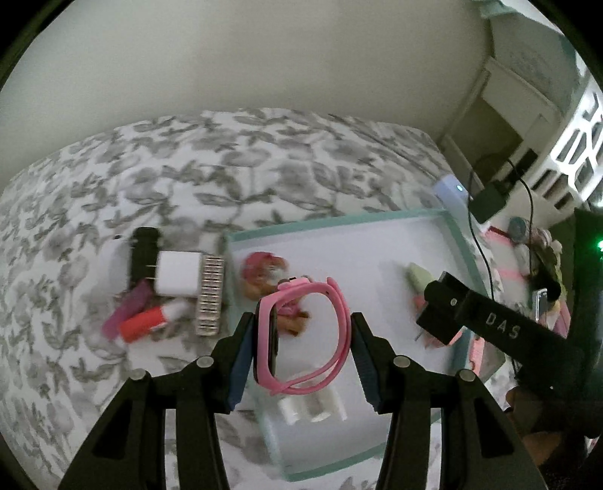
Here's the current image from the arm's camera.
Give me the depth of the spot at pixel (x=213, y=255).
The range from the camera to the spot at pixel (x=213, y=255) is 8.2 inches.
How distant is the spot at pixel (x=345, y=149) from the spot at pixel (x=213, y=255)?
The actual distance between the spot at pixel (x=213, y=255) and the spot at pixel (x=345, y=149) is close to 10.1 inches.
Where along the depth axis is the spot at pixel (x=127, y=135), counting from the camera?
The distance from the camera to the spot at pixel (x=127, y=135) is 11.6 inches.
